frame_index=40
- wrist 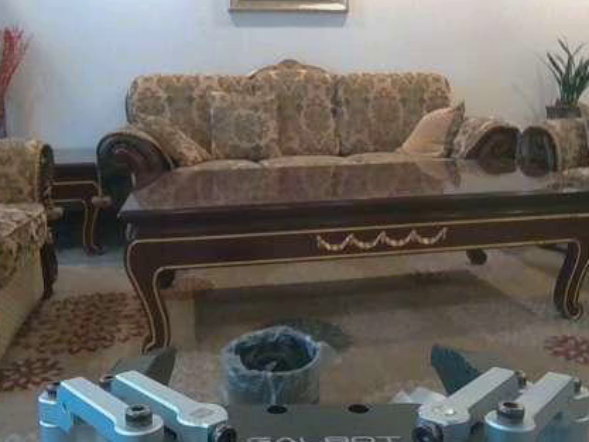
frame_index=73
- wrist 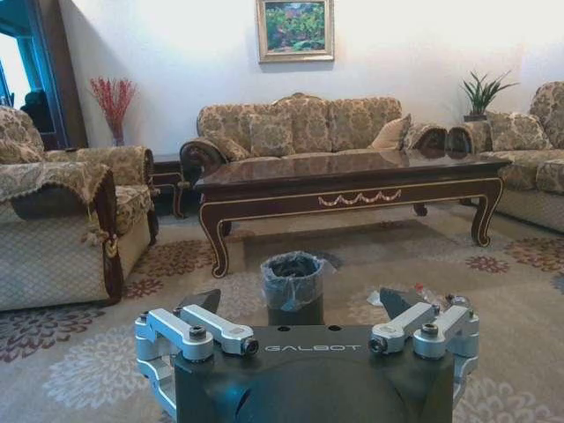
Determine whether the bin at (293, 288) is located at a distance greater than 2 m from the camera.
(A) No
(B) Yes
(A) No
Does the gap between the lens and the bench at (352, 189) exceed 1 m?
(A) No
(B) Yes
(B) Yes
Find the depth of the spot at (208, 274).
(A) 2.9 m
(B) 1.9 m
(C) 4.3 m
(B) 1.9 m
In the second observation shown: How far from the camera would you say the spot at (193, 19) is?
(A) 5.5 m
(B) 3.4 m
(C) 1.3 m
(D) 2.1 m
(B) 3.4 m
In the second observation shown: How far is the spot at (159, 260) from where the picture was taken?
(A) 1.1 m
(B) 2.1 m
(B) 2.1 m
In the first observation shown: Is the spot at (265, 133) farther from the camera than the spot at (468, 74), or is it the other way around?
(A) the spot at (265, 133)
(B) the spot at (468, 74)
(B) the spot at (468, 74)
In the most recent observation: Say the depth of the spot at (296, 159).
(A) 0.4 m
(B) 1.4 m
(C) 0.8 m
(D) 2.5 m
(D) 2.5 m
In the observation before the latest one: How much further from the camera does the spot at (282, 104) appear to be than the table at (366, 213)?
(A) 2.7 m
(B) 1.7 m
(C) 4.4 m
(B) 1.7 m
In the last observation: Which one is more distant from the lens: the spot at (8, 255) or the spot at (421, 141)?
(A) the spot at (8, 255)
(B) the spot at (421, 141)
(B) the spot at (421, 141)
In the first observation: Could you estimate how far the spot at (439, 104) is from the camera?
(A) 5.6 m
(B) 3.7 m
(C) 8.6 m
(B) 3.7 m
